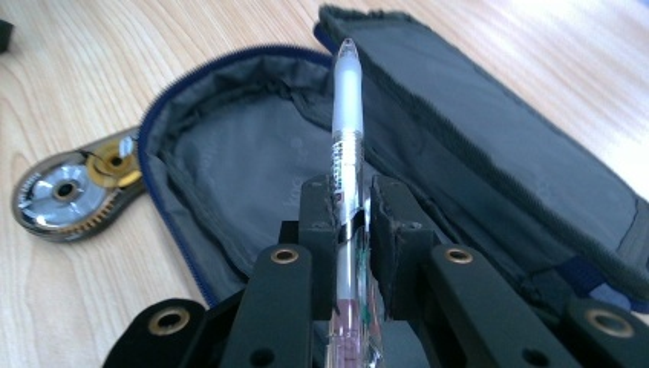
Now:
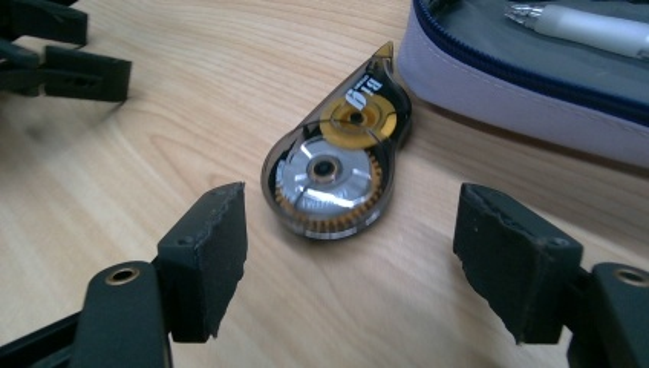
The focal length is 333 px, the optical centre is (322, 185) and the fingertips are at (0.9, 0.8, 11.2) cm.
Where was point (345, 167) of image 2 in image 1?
[83, 195]
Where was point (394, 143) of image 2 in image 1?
[126, 192]
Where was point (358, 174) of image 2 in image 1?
[88, 204]
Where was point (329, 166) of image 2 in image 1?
[70, 190]
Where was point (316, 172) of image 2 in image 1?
[58, 190]
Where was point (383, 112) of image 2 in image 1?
[131, 166]
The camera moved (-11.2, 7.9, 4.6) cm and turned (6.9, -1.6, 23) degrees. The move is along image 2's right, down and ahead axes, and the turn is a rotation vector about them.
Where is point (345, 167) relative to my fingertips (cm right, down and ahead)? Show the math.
In image 1: (83, 195)
Lens distortion: small
With the camera's turn undone = (83, 195) rotated by (-6.9, 1.6, -23) degrees = (121, 326)
Parallax in x = 121 - 345 = -224 px
Pixels from centre = 121 - 322 = -201 px
Depth = (focal length × move right - pixels from centre × move ahead) / parallax = (333 × (-11.2) - (-201) × 4.6) / (-224) = (-3729.6 - (-924.6)) / (-224) = -2805 / (-224) = 12.5 cm
Right of the camera = (x - centre x) × depth / focal length = (345 - 322) × 12.5 / 333 = 0.9 cm
Down from the camera = (y - centre y) × depth / focal length = (167 - 185) × 12.5 / 333 = -0.7 cm
From the fingertips = (right, down, depth) - fingertips = (0.9, -0.7, 12.5) - (0.9, 0.8, 11.2) = (0.0, -1.5, 1.3) cm
Between the fingers? no
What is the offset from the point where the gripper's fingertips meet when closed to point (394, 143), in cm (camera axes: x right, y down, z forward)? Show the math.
In image 1: (126, 192)
Lens distortion: small
With the camera's turn undone = (126, 192) rotated by (-6.9, 1.6, -23) degrees = (160, 306)
Parallax in x = 160 - 394 = -234 px
Pixels from centre = 160 - 322 = -162 px
Depth = (focal length × move right - pixels from centre × move ahead) / parallax = (333 × (-11.2) - (-162) × 4.6) / (-234) = (-3729.6 - (-745.2)) / (-234) = -2984.4 / (-234) = 12.8 cm
Right of the camera = (x - centre x) × depth / focal length = (394 - 322) × 12.8 / 333 = 2.8 cm
Down from the camera = (y - centre y) × depth / focal length = (143 - 185) × 12.8 / 333 = -1.6 cm
From the fingertips = (right, down, depth) - fingertips = (2.8, -1.6, 12.8) - (0.9, 0.8, 11.2) = (1.9, -2.4, 1.6) cm
Between the fingers? no
